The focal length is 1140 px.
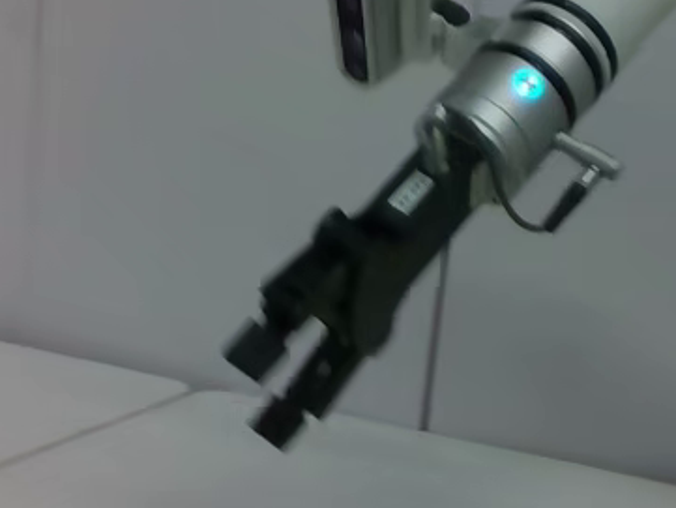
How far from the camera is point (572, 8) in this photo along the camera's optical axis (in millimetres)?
540

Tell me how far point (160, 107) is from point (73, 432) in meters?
0.30

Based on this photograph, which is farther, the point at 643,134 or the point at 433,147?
the point at 643,134

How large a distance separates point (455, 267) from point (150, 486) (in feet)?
1.00

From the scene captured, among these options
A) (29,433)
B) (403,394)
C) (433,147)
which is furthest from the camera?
(403,394)

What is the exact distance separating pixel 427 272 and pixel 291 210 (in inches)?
4.82

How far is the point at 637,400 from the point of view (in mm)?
827

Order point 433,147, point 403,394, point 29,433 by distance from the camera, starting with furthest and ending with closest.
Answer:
point 403,394
point 29,433
point 433,147

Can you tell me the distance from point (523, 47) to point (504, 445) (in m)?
0.40

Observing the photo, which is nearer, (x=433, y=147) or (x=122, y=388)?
(x=433, y=147)

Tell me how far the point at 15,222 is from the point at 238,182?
0.21 metres

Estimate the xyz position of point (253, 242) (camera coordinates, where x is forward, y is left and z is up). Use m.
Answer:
(0.927, 0.069, 0.009)

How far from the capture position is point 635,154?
0.81m

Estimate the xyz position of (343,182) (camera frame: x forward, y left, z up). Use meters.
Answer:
(0.897, -0.004, 0.056)

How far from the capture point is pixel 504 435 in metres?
0.86

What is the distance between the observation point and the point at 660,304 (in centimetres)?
81.7

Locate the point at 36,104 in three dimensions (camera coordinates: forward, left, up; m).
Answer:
(0.977, 0.259, 0.129)

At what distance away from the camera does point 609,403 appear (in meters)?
0.83

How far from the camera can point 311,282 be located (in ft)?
1.75

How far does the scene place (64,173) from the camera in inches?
38.44

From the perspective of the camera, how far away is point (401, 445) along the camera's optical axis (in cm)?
83.3

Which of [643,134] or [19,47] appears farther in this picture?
[19,47]

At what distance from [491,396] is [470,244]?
11.6 cm
